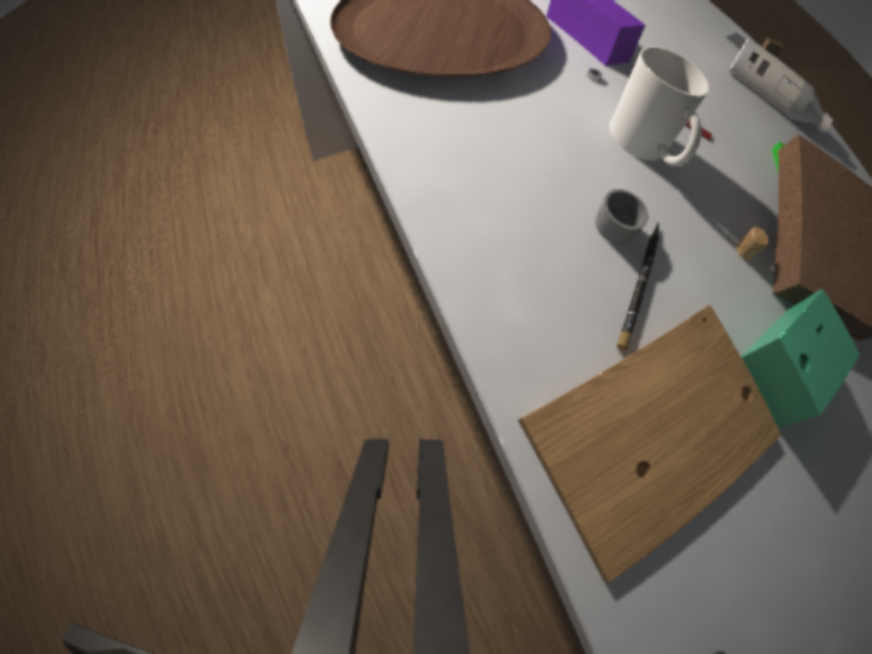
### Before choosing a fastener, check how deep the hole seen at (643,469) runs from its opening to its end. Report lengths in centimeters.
0.8

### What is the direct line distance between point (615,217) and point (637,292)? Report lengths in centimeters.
7.6

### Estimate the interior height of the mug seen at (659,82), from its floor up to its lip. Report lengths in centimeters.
9.4

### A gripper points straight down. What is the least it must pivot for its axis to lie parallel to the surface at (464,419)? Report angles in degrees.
90

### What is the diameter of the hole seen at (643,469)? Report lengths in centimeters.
1.3

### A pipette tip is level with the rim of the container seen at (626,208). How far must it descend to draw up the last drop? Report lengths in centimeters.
2.2

